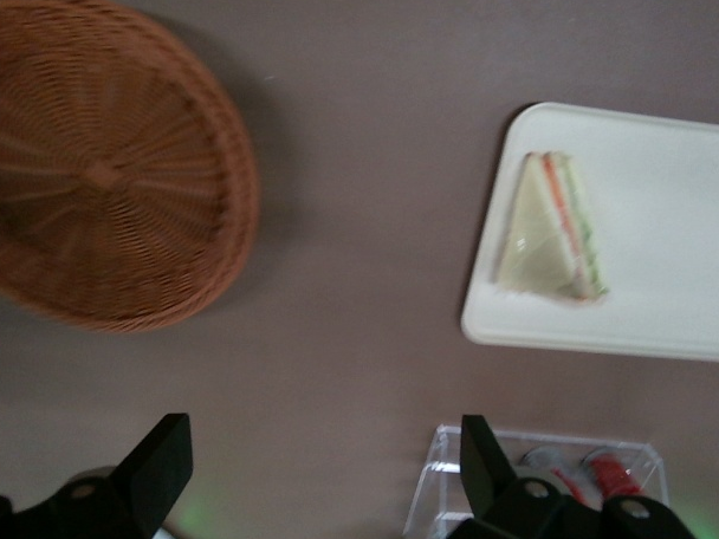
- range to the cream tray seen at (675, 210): 47.7 cm
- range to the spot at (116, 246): 46.0 cm
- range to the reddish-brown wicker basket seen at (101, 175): 43.0 cm
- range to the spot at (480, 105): 42.8 cm
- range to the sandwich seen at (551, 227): 45.5 cm
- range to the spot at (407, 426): 59.4 cm
